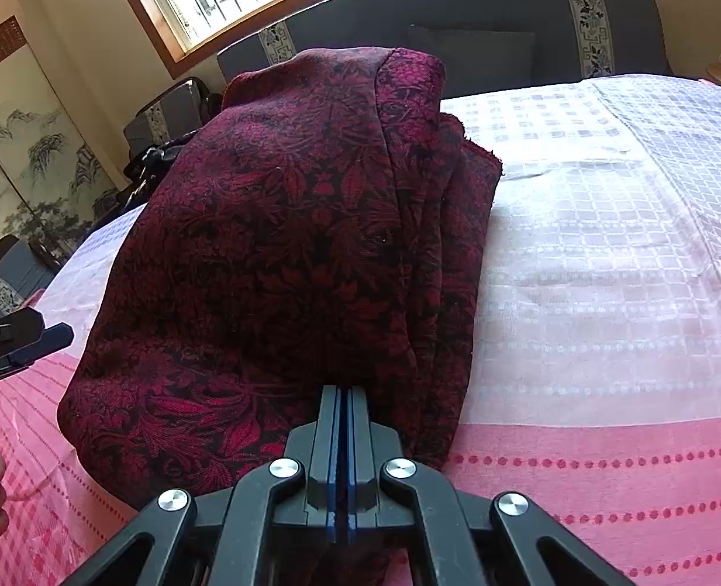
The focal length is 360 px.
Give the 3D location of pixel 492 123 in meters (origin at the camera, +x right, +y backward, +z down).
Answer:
(0.124, -0.295, -0.160)

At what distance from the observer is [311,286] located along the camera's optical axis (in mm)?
133

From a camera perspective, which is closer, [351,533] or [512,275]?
[351,533]

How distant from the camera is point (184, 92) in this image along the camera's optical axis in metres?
1.26

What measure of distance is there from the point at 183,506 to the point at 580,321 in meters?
0.17

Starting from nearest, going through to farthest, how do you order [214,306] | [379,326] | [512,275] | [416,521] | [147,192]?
[416,521], [379,326], [214,306], [512,275], [147,192]

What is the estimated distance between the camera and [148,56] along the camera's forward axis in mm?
1254

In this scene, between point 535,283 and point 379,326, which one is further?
point 535,283

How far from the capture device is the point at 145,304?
0.17m

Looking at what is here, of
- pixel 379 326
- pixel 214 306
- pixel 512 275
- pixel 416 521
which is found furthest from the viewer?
pixel 512 275

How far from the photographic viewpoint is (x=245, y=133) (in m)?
0.19

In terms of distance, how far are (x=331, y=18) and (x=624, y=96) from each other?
1055 mm

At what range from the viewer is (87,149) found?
1.51 metres

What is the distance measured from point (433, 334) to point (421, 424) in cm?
3.4

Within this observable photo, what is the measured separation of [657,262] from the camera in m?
0.14

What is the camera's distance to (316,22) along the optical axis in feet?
3.18

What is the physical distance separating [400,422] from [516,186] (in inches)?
7.47

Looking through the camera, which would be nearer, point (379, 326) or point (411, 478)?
point (411, 478)

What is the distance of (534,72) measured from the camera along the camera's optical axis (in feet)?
2.80

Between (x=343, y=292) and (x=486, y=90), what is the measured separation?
1.02 m

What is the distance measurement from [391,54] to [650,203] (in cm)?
18.7

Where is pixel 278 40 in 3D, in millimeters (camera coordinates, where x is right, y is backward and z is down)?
(-287, -1041, -917)

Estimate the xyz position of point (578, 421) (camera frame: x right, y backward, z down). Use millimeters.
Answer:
(85, -115, 49)
